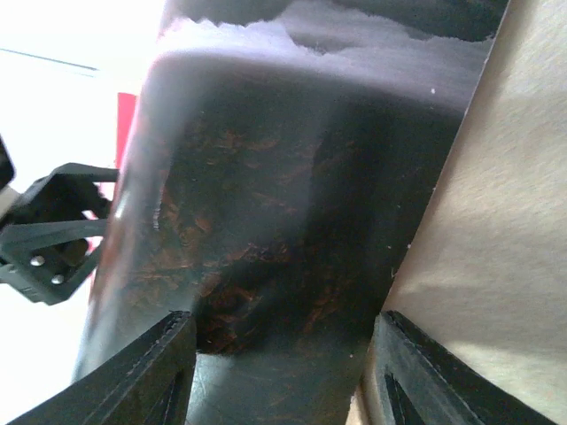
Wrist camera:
Pixel (152, 299) has a depth from the camera of 3.8 inches.
The segment joining pixel (143, 202) and pixel (431, 80) has a length of 3.1 inches.
Pixel (431, 80) has a depth from the camera of 3.2 inches.
Pixel (239, 382) and pixel (485, 187) sit about 3.1 inches from each other.
The z-distance from the camera to pixel (143, 202) is 3.7 inches.
Pixel (147, 367) lies at a distance from pixel (323, 273) of about 1.8 inches.
Judging by eye, pixel (147, 367) is 2.6 inches from the camera.
